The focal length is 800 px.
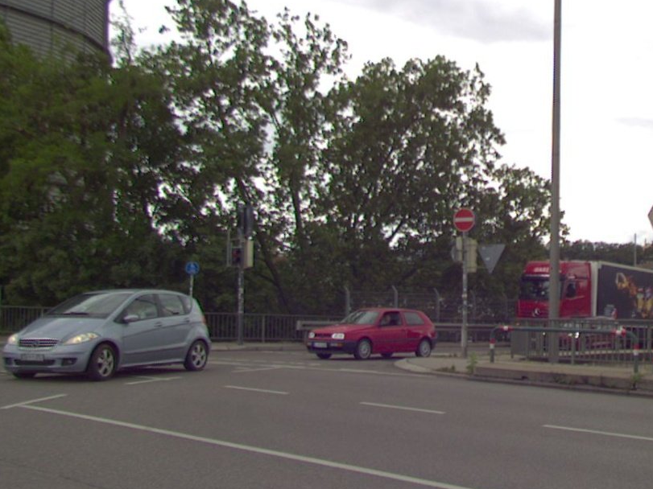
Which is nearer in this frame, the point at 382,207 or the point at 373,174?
the point at 373,174

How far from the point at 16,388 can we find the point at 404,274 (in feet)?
86.1

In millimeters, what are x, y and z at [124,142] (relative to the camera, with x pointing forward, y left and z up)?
(33665, 7712, 3859)

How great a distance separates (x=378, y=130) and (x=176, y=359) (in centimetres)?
2199

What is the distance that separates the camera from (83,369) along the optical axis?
14.4 meters

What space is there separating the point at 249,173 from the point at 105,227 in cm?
784

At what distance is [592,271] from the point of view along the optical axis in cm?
3466

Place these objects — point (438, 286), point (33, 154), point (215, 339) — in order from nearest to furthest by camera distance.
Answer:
point (215, 339), point (33, 154), point (438, 286)

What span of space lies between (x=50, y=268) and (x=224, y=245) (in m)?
5.68

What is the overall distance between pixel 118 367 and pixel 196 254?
21680 mm

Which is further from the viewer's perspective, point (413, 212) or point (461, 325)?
point (413, 212)

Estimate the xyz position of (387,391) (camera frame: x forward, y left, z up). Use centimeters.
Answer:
(1271, -99, -226)

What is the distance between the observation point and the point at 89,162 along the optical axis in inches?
1328

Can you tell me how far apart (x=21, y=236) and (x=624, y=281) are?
25193mm

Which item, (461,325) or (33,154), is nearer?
(33,154)

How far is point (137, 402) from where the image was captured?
37.3ft

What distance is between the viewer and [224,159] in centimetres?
3129

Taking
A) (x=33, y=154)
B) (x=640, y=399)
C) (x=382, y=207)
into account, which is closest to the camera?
(x=640, y=399)

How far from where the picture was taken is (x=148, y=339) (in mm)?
15363

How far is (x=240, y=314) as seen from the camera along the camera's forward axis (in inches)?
1221

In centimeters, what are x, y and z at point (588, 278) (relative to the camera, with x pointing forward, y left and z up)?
(3438, -1162, -146)

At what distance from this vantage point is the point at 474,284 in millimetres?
41115

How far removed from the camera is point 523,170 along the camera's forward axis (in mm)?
42866
